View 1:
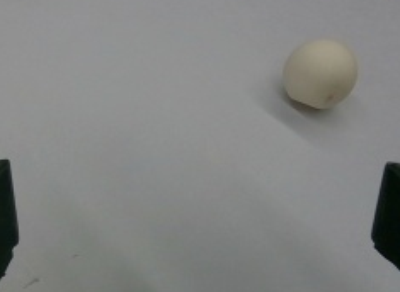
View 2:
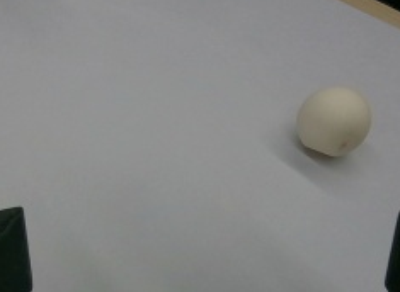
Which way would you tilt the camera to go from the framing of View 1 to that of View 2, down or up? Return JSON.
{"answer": "up"}

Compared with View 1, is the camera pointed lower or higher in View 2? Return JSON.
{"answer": "higher"}

